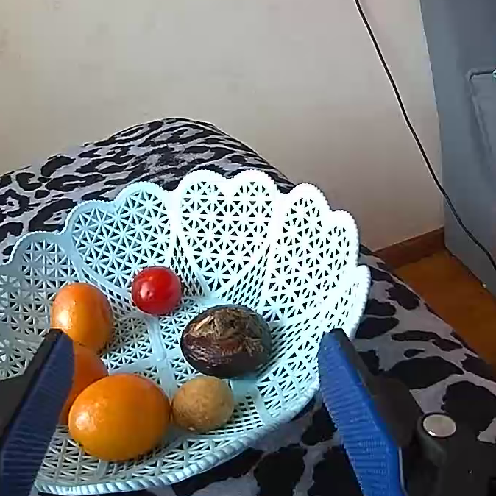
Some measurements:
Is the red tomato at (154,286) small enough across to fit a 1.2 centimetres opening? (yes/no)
No
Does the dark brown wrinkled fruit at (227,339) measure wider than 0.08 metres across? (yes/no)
No
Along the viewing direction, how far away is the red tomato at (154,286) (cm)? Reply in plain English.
The red tomato at (154,286) lies at roughly 25.6 centimetres from the camera.
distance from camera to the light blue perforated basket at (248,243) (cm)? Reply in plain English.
The distance between the lens and the light blue perforated basket at (248,243) is 27.1 centimetres.
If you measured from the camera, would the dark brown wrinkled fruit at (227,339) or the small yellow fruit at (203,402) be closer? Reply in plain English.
In this photo, of the dark brown wrinkled fruit at (227,339) and the small yellow fruit at (203,402), the one closer to the camera is the small yellow fruit.
